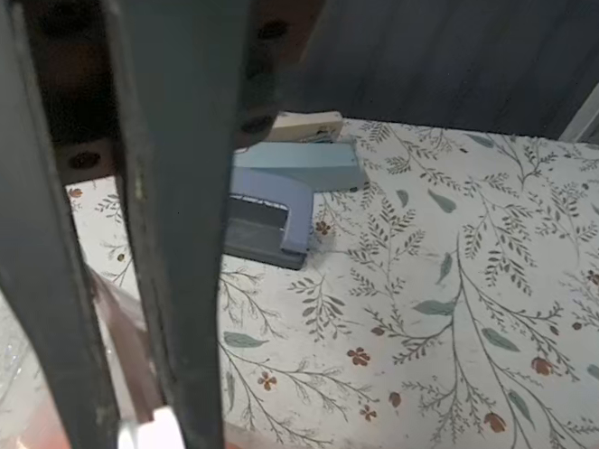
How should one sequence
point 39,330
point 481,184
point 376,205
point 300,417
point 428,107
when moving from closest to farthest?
point 39,330
point 300,417
point 376,205
point 481,184
point 428,107

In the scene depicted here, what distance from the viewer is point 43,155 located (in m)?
0.083

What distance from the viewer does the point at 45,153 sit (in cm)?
8.4

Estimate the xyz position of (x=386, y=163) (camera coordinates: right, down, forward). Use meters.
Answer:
(0.080, -0.054, 0.656)

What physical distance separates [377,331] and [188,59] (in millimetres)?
438

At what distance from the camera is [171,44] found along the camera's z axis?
88 millimetres

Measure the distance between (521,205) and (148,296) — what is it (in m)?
0.617

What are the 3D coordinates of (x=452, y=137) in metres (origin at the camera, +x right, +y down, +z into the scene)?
(0.154, -0.083, 0.714)

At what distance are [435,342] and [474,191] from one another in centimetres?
19.8

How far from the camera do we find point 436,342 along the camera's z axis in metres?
0.518

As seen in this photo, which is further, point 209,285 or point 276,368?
point 276,368

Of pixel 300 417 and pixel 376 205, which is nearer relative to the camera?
pixel 300 417

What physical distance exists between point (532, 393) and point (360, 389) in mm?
138

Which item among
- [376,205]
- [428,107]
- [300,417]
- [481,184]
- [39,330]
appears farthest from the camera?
[428,107]

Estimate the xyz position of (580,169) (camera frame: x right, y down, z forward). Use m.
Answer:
(0.285, -0.049, 0.730)

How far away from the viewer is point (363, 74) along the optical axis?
0.721 meters

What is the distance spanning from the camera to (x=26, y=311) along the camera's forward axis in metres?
0.084

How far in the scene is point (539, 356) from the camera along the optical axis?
1.765 ft

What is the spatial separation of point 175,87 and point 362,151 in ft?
1.900

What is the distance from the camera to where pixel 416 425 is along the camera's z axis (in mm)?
460

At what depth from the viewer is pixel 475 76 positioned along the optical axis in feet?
2.455

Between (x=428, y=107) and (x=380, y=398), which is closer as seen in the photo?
(x=380, y=398)

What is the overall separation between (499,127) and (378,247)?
1.016 ft
